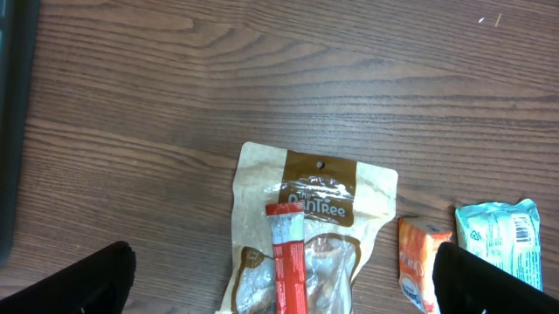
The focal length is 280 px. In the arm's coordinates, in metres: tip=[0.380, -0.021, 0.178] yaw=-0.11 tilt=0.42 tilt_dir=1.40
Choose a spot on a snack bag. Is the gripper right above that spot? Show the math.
Snack bag: at (344, 187)
Where the gripper would land: (275, 188)
Gap right in the picture ≈ 0.064 m
Gap up in the picture ≈ 0.000 m
Picture right, in the arm's axes = (cos(yaw), sin(yaw)) = (cos(-0.11), sin(-0.11)) = (0.994, -0.110)
Picture up, in the arm's axes = (-sin(yaw), cos(yaw)) = (0.110, 0.994)
Move = gap right · picture right + gap up · picture up = 0.064 · (0.994, -0.110) + 0.000 · (0.110, 0.994) = (0.064, -0.007) m
New position = tip + move = (0.380, -0.021) + (0.064, -0.007) = (0.444, -0.028) m
Length of the move = √(0.064² + (-0.007)²) = 0.064 m
Lined up (within 0.02 m)? 0.064 ≥ 0.02, so no
